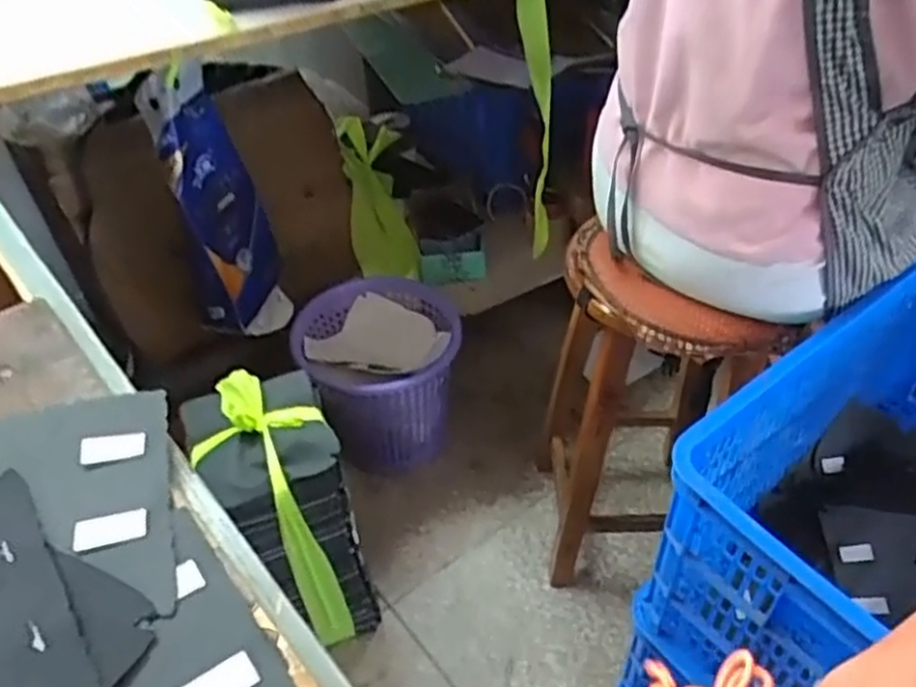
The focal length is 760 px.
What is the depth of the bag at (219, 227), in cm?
128.4
